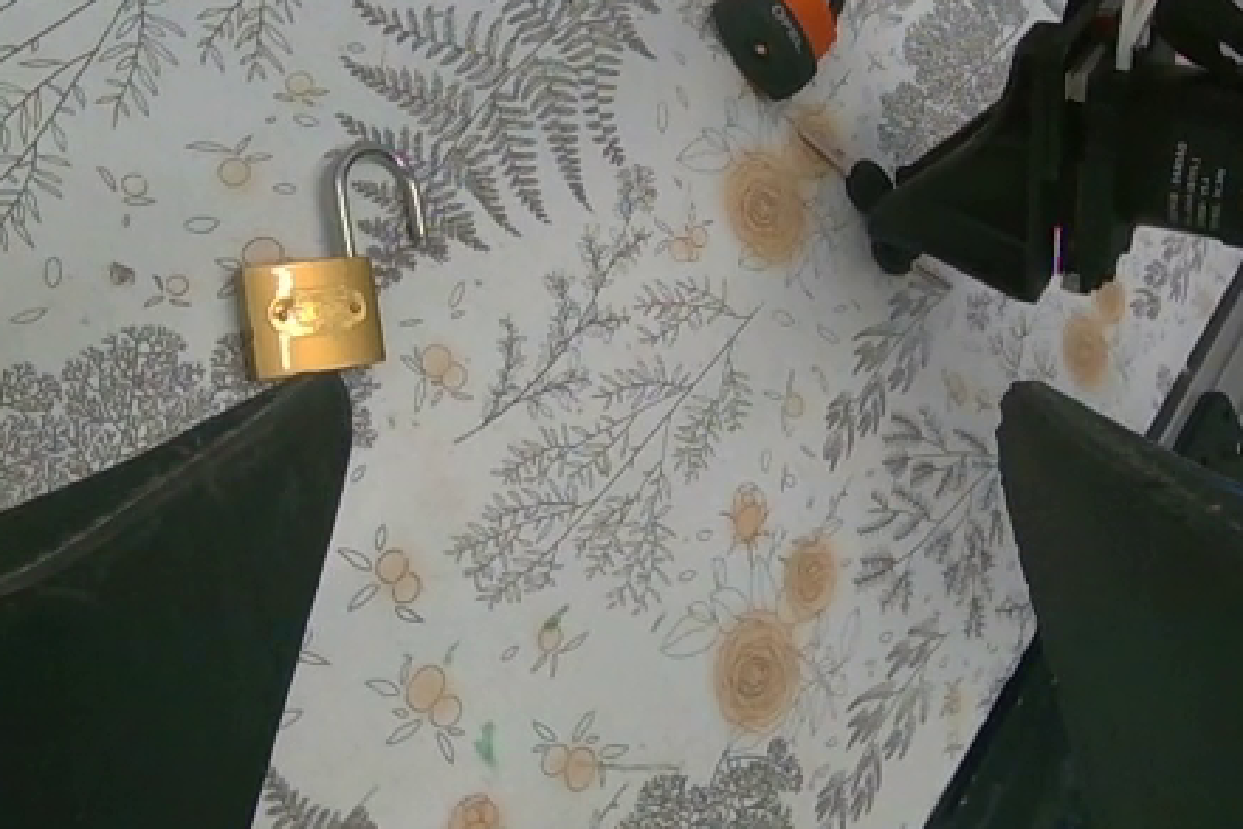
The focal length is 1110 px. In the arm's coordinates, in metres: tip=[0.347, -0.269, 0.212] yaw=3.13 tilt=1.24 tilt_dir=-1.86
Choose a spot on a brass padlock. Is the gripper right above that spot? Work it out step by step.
Brass padlock: at (311, 311)
Going straight down, the gripper lands at: (223, 478)
Error right in the image ≈ 0.014 m
Error up in the image ≈ 0.045 m
Image right, in the arm's axes = (cos(yaw), sin(yaw)) = (cos(3.13), sin(3.13)) = (-1.000, 0.012)
Image up, in the arm's axes = (-sin(yaw), cos(yaw)) = (-0.012, -1.000)
Move = error right × image right + error up × image up = 0.014 × (-1.000, 0.012) + 0.045 × (-0.012, -1.000) = (-0.015, -0.045) m
New position = tip + move = (0.347, -0.269) + (-0.015, -0.045) = (0.332, -0.314) m
Distance to move = √((-0.015)² + (-0.045)²) = 0.047 m
Lined up (within 0.02 m)? 0.047 ≥ 0.02, so no
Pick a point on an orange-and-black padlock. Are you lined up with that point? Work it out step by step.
Orange-and-black padlock: at (779, 18)
Going straight down, the gripper lands at: (223, 478)
Error right in the image ≈ 0.173 m
Error up in the image ≈ 0.178 m
Image right, in the arm's axes = (cos(yaw), sin(yaw)) = (cos(3.13), sin(3.13)) = (-1.000, 0.012)
Image up, in the arm's axes = (-sin(yaw), cos(yaw)) = (-0.012, -1.000)
Move = error right × image right + error up × image up = 0.173 × (-1.000, 0.012) + 0.178 × (-0.012, -1.000) = (-0.175, -0.176) m
New position = tip + move = (0.347, -0.269) + (-0.175, -0.176) = (0.172, -0.445) m
Distance to move = √((-0.175)² + (-0.176)²) = 0.248 m
Lined up (within 0.02 m)? 0.248 ≥ 0.02, so no
